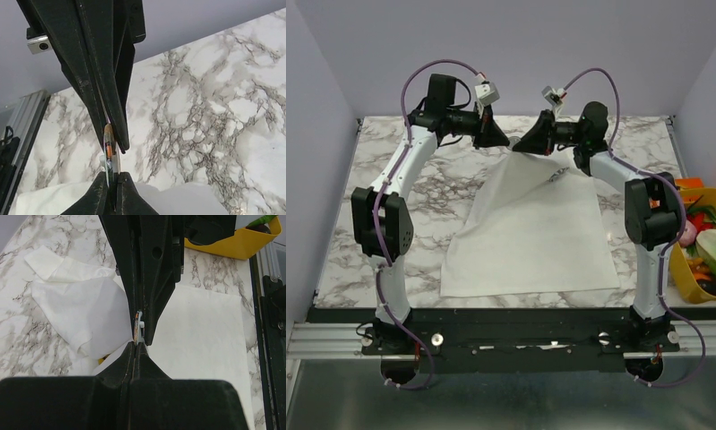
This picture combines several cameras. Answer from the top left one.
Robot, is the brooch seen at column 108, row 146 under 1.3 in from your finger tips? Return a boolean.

true

